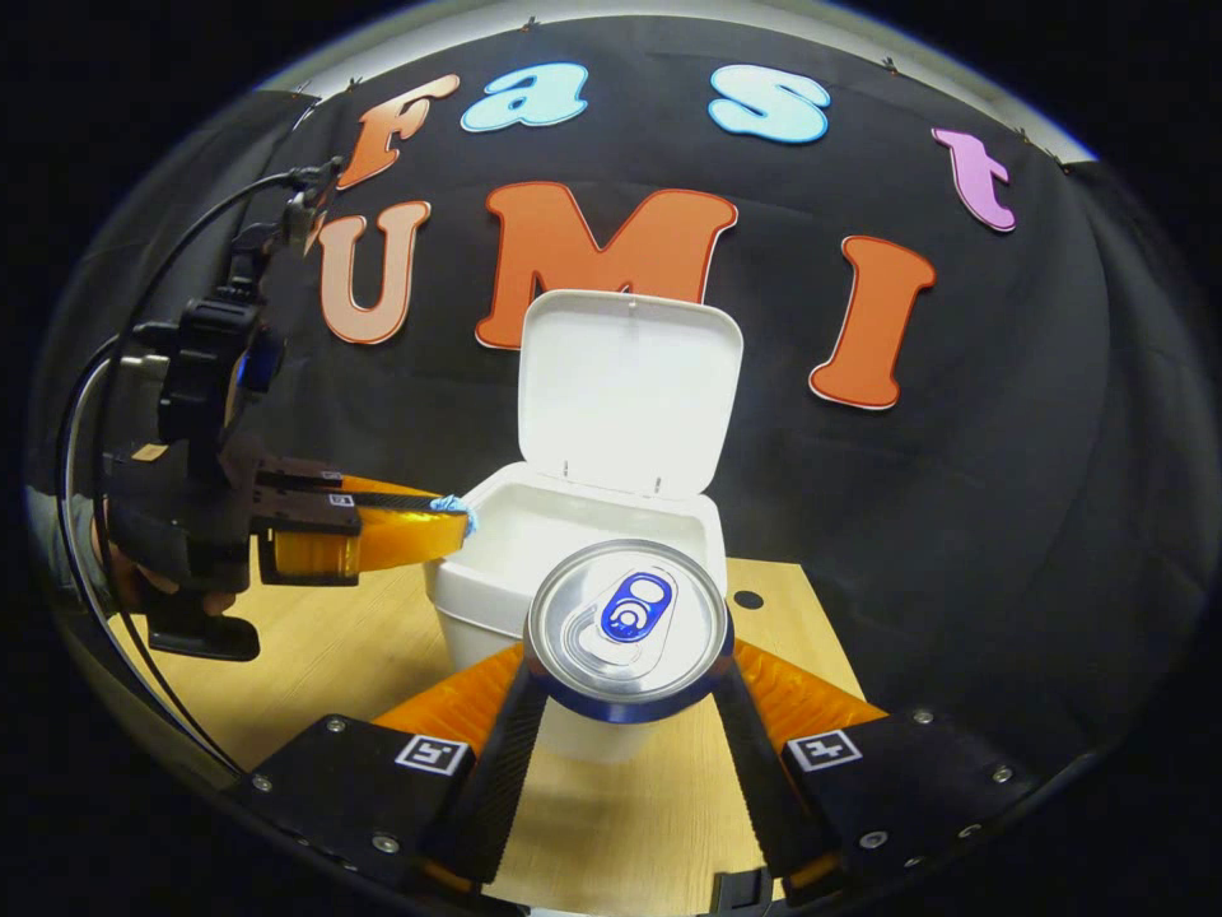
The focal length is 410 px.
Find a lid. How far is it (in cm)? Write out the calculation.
Pixel: (633, 358)
Edge pixels: (519, 375), (730, 409)
Apparent size = √((730 − 519)² + (409 − 375)²) = 214 px
Real size ≈ 18.5 cm
Depth = focal length × real size ÷ apparent size = 410 × 18.5 ÷ 214 = 35.4 cm
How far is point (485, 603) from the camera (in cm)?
21.7
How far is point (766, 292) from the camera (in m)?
0.459
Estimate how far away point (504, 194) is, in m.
0.419
